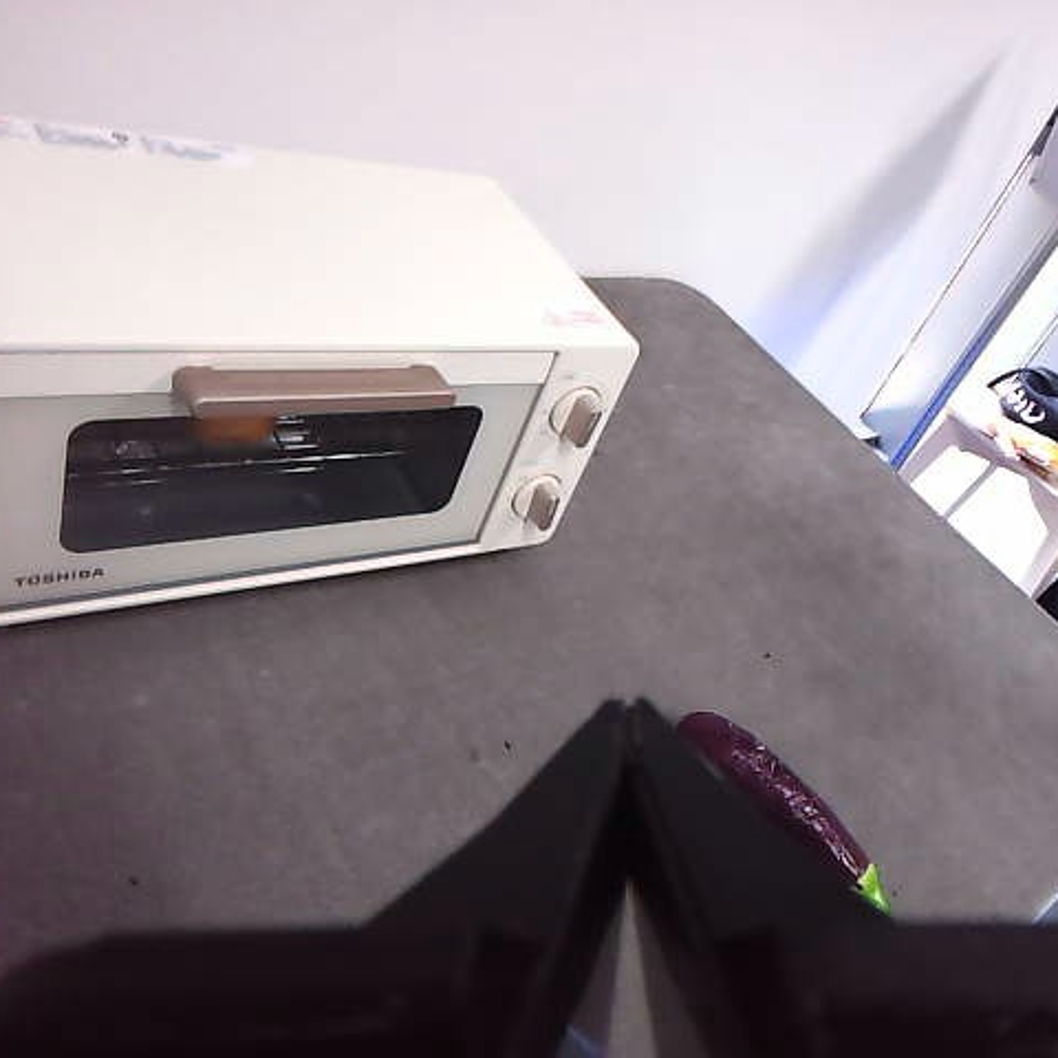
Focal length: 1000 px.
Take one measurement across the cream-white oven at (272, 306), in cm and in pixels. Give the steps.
Physical size ≈ 25.6 cm
Opposite edges: (272, 153), (272, 583)
Size in the image = 583 - 153 = 430 px
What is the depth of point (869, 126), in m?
1.301
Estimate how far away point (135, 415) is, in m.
0.465
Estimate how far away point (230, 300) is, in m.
0.481
